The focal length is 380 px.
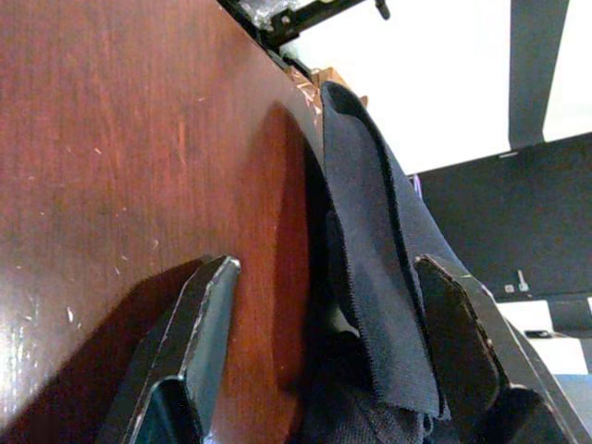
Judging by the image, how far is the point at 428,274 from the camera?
9.9 cm

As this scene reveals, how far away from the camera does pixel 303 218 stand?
0.173 metres

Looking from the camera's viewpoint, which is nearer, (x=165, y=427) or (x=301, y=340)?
(x=165, y=427)

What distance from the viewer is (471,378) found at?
0.246 feet

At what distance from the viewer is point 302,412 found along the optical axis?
12.8 cm

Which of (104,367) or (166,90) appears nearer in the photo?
(104,367)

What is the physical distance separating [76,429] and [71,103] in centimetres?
7.1

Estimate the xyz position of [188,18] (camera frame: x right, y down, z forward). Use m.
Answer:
(-0.039, -0.071, 0.130)

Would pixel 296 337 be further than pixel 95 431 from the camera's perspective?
Yes

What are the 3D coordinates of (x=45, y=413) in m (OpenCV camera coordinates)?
(-0.048, 0.036, 0.070)

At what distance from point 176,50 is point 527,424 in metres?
0.134

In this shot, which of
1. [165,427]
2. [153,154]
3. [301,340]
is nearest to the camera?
[165,427]

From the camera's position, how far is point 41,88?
0.269ft

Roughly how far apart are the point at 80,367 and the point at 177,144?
65 millimetres

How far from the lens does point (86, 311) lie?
0.260ft

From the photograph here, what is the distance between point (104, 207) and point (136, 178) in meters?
0.013

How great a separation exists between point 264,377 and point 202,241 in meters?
0.046

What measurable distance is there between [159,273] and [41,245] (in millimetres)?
29

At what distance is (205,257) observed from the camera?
11.3 cm

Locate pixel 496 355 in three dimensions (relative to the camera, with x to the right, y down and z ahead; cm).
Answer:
(3.6, 2.4, 6.8)

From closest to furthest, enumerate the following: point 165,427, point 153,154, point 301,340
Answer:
1. point 165,427
2. point 153,154
3. point 301,340

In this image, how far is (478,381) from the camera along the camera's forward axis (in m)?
0.072

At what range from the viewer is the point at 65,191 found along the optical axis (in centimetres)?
8.1
